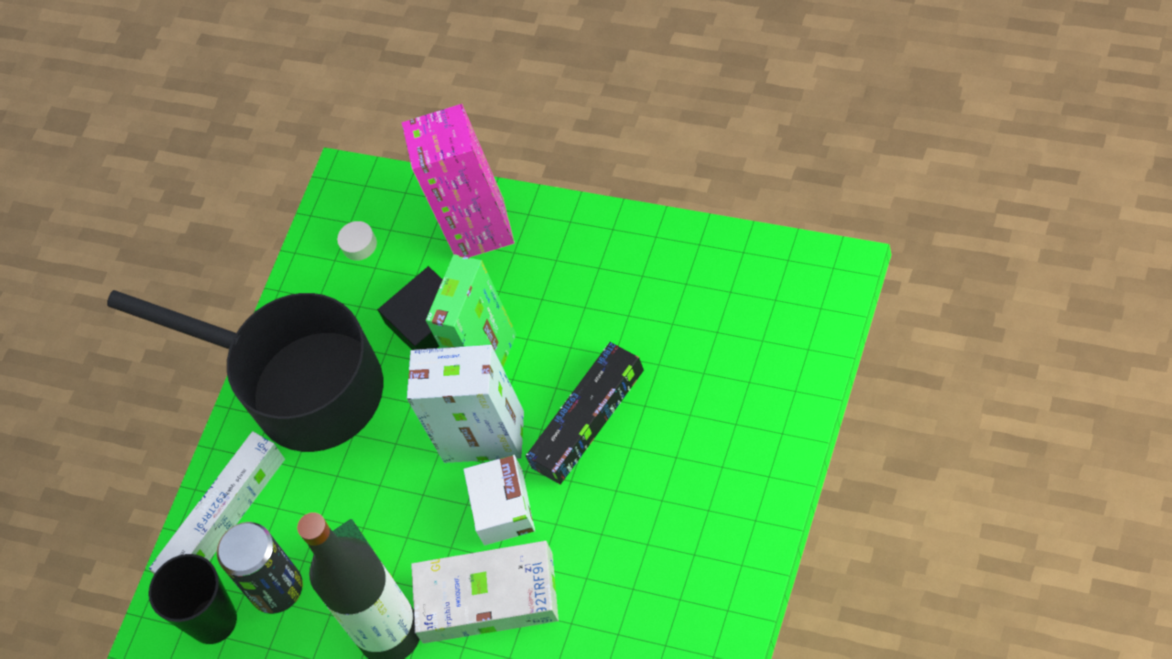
- Quick one: depth of the bottle at (359, 591) (m)? Tell me briefly.
- Depth: 2.52 m.
- Quick one: depth of the box at (499, 500) (m)? Tell me briefly.
- Depth: 2.71 m.
- Quick one: depth of point (772, 570) (m)? Tell me briefly.
- Depth: 2.64 m.
- Quick one: depth of point (447, 453) (m)? Tell me briefly.
- Depth: 2.77 m.
- Quick one: depth of point (233, 553) (m)? Tell me briefly.
- Depth: 2.65 m.
